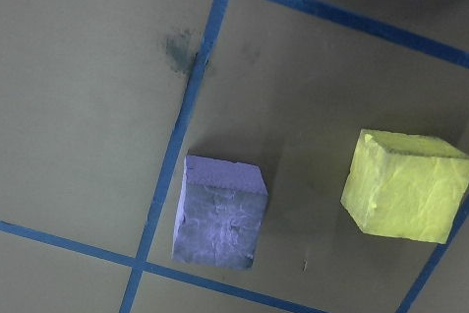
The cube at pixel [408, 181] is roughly 8 cm across.
